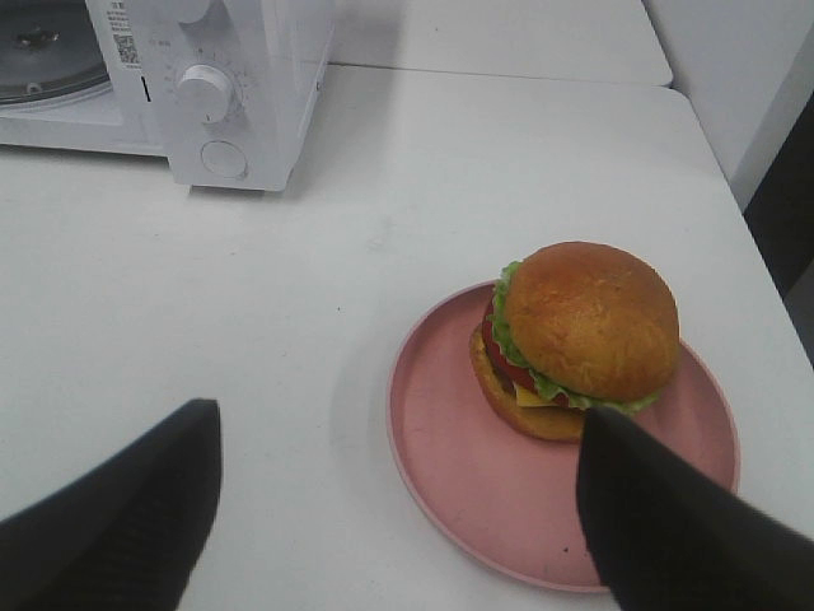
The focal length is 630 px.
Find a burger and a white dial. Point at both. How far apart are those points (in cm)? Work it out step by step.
Burger: at (575, 334), depth ≈ 33.8 cm
White dial: at (205, 89), depth ≈ 44.4 cm
Gap in the image plane ≈ 28.0 cm
Depth gap = 44.4 - 33.8 = 10.6 cm
Total distance = √(gap in the image plane² + depth gap²) = √(28.0² + 10.6²) = 29.9 cm
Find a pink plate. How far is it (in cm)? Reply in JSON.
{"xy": [490, 484], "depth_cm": 36.5}
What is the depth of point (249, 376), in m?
0.42
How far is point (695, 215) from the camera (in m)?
0.54
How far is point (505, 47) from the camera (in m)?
0.72
